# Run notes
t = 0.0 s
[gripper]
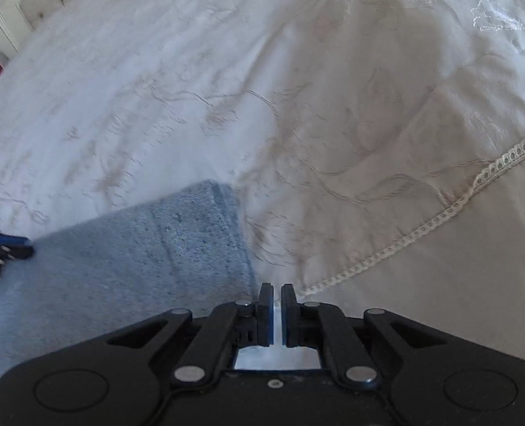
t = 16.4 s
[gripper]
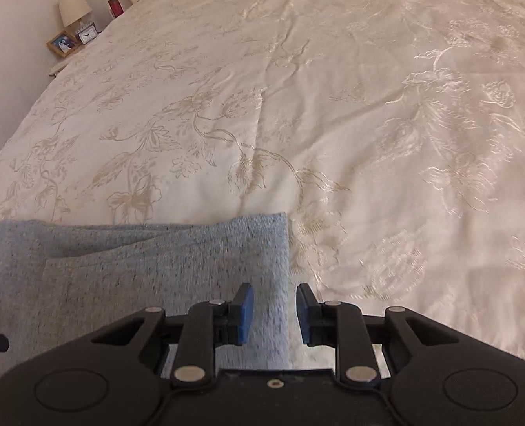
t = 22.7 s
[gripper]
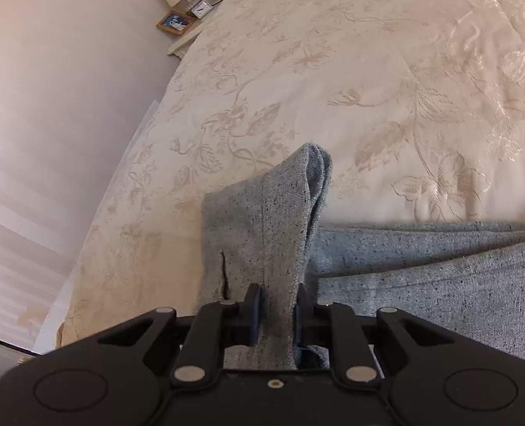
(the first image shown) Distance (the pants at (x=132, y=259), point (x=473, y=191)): 24.8 cm
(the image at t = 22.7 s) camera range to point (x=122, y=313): 42.9 cm
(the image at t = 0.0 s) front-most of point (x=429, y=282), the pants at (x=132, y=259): Point (x=429, y=282)
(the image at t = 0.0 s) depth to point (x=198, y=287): 20.3 cm
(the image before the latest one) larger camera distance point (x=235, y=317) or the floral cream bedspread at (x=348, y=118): The floral cream bedspread at (x=348, y=118)
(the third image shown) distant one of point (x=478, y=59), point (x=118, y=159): Point (x=118, y=159)
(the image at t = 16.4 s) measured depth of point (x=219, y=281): 21.5 cm
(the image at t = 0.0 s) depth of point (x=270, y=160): 24.1 cm
